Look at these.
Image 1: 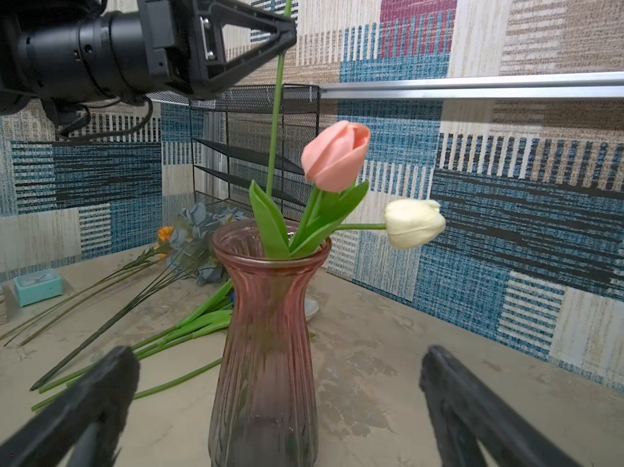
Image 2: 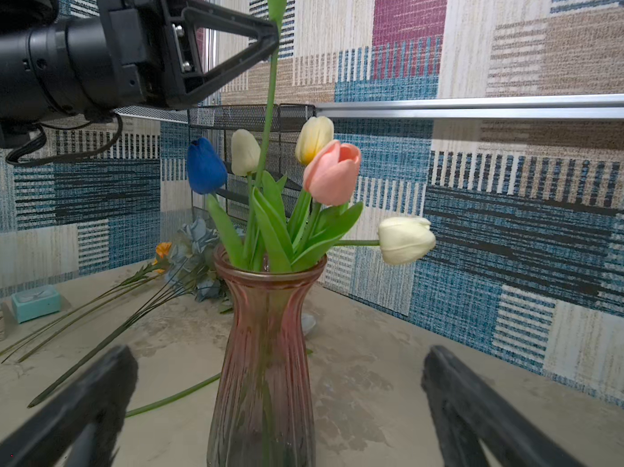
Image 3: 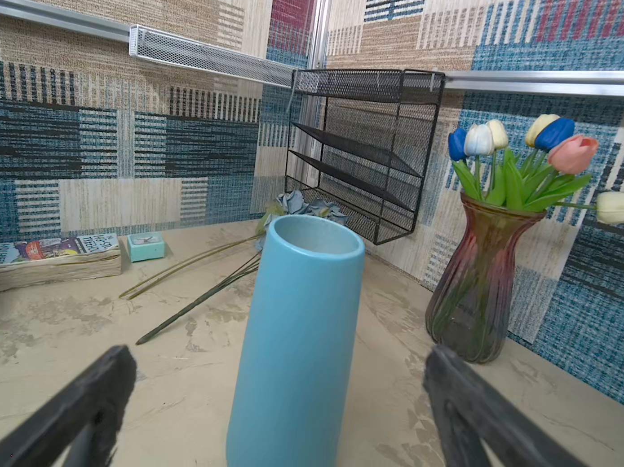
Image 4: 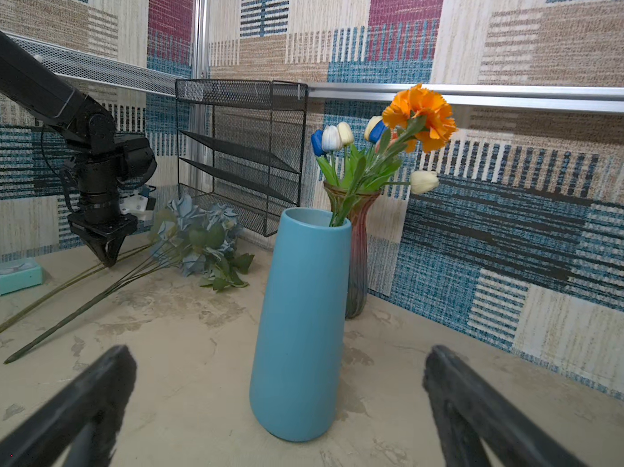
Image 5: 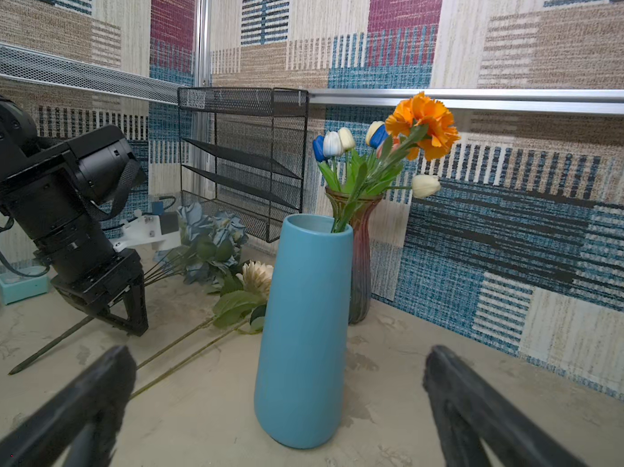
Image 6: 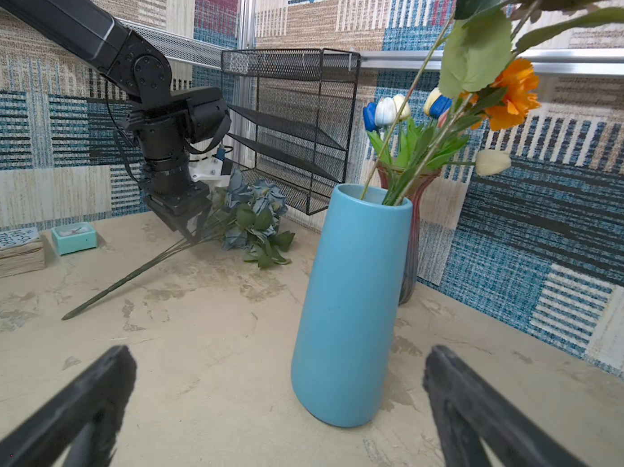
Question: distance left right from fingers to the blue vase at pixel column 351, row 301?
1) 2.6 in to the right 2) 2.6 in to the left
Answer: 1) 2.6 in to the right

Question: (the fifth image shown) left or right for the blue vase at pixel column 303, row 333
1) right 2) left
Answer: 1) right

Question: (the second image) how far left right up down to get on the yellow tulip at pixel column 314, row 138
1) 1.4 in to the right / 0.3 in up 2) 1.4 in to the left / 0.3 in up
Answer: 1) 1.4 in to the right / 0.3 in up

